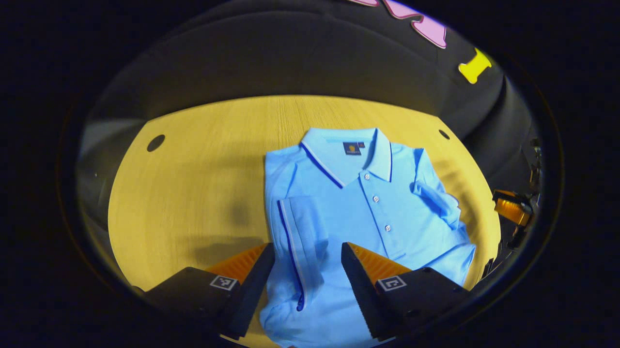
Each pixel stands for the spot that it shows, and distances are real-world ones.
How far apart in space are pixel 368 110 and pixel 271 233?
0.377 m

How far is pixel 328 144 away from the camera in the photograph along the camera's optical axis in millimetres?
246

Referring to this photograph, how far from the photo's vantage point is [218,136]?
24.0 cm

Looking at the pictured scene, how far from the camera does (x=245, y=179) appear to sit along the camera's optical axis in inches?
7.89

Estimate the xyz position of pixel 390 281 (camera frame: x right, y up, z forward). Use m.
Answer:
(0.045, -0.069, 0.062)

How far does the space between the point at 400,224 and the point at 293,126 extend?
25.6 centimetres

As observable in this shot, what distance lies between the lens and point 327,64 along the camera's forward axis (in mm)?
233

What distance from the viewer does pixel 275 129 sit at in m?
0.265

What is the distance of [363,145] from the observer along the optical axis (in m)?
0.263

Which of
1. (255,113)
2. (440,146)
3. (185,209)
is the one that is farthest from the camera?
(440,146)

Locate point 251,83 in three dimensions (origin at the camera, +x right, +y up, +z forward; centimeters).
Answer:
(-13.1, 22.5, 25.4)

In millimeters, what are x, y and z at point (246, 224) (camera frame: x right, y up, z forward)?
(-79, -63, 167)

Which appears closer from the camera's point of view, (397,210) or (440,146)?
(397,210)

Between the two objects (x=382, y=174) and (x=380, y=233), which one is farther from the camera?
(x=382, y=174)

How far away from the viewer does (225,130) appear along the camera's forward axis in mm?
249

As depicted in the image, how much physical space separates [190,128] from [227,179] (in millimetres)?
196

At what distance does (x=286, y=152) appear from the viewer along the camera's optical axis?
22.8 cm

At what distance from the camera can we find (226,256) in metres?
0.139

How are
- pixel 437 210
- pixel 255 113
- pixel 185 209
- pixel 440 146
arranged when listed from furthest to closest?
pixel 440 146 → pixel 255 113 → pixel 437 210 → pixel 185 209

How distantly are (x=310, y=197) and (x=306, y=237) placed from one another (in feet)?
0.184

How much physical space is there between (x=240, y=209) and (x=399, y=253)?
0.705 feet

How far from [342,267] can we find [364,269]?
0.066m
